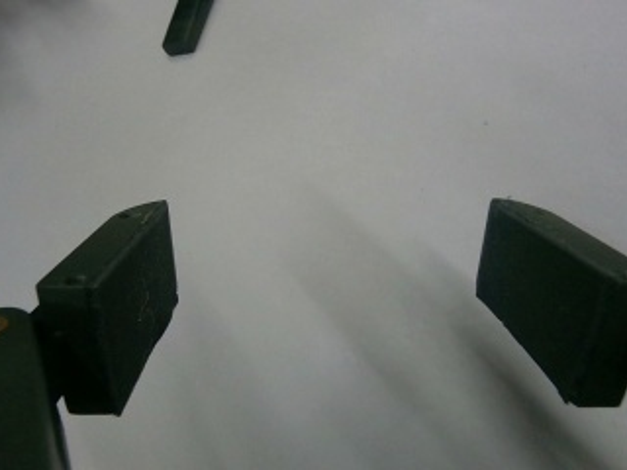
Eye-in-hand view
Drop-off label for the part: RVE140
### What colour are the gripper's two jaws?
Black

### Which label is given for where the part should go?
RVE140

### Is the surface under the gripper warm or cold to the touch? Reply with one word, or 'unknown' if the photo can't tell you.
Unknown

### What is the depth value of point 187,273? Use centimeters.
15.4

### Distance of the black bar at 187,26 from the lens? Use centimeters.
21.0

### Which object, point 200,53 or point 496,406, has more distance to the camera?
point 200,53

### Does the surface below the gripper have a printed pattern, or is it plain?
It looks plain, with only soft shadows and a few tiny specks on it.

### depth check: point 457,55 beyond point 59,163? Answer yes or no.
no

